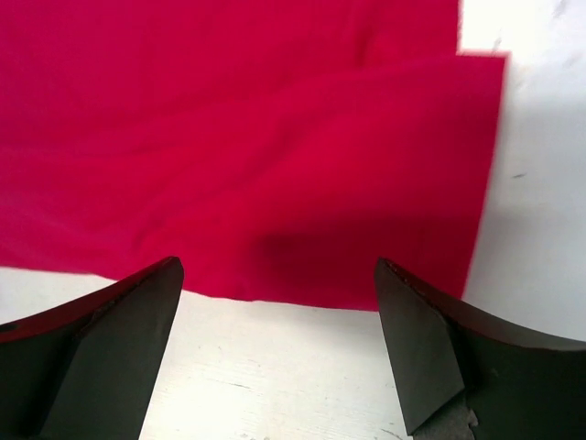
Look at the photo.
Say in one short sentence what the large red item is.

It is a piece of cloth, possibly a T-shirt.

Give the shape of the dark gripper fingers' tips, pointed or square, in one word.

Pointed

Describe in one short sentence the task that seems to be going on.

The gripper seems to be handling or folding a piece of fabric on a white surface.

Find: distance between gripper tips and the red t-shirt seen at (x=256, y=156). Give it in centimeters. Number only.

7.7

